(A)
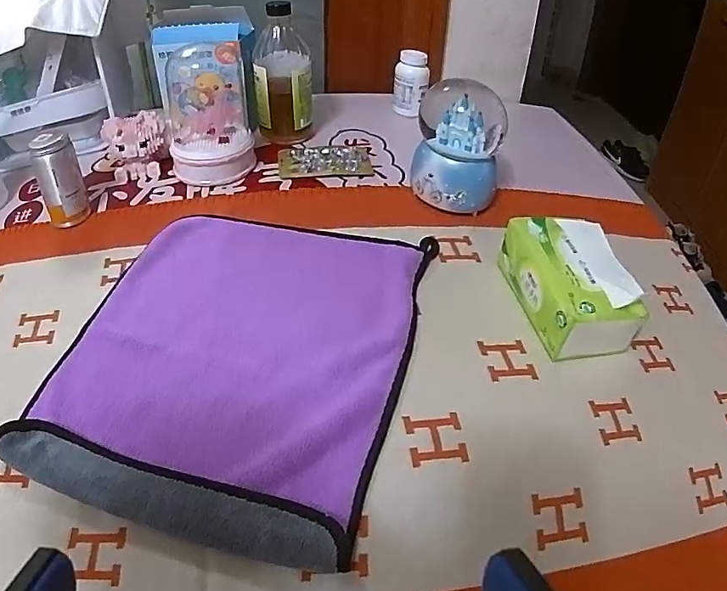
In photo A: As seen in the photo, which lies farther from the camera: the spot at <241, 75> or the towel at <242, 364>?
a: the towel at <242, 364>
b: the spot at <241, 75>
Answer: b: the spot at <241, 75>
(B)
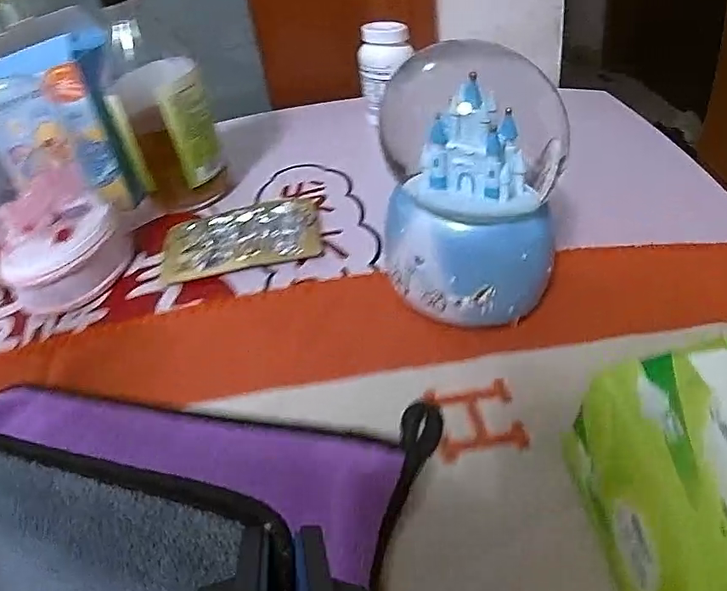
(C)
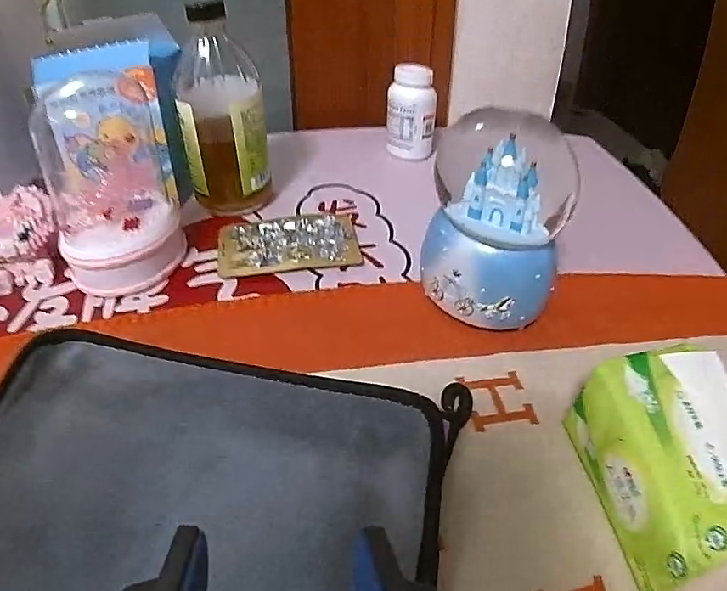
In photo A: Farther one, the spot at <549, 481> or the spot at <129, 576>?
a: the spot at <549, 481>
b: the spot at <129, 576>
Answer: a: the spot at <549, 481>
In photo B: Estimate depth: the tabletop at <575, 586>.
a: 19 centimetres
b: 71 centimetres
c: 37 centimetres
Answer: a: 19 centimetres
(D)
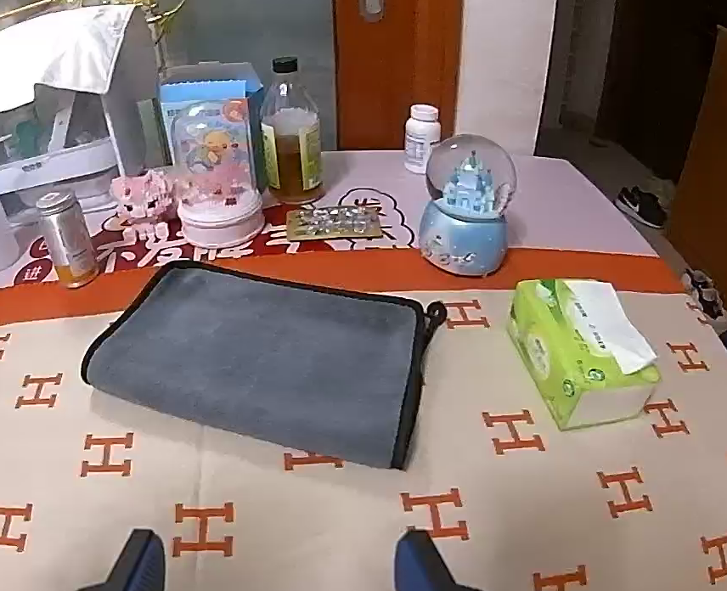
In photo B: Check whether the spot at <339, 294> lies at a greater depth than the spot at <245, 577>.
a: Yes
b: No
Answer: a: Yes
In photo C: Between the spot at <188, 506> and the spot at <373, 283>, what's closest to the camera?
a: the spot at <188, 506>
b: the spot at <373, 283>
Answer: a: the spot at <188, 506>
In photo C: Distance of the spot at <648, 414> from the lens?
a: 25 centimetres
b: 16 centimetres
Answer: a: 25 centimetres
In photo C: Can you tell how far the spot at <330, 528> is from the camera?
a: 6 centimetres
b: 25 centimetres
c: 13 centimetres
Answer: b: 25 centimetres
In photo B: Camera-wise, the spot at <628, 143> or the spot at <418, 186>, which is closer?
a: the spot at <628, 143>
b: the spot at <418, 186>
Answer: b: the spot at <418, 186>
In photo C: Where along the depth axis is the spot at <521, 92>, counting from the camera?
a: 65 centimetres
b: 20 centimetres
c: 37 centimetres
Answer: a: 65 centimetres
